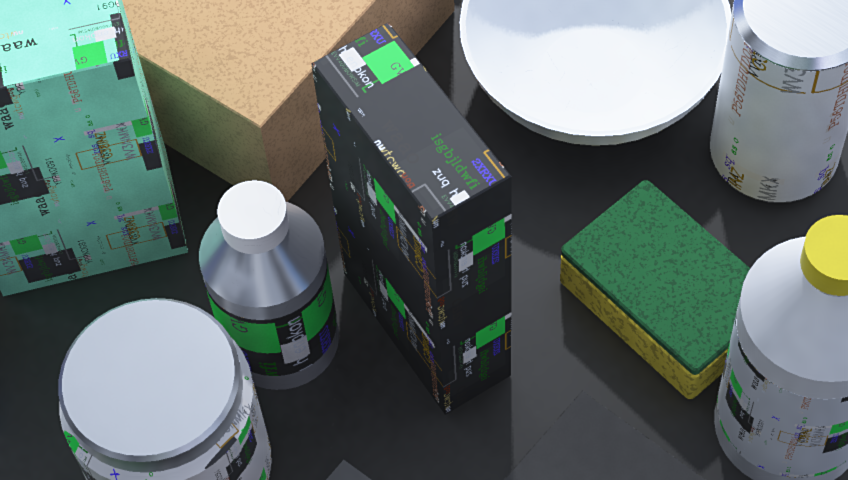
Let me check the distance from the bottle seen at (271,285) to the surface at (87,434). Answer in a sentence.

I'd say 10.5cm.

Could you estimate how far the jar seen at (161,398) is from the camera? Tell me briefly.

77.4cm or so.

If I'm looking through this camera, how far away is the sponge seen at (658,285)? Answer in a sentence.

It's 86.7cm away.

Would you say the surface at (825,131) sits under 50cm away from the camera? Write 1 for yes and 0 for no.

0

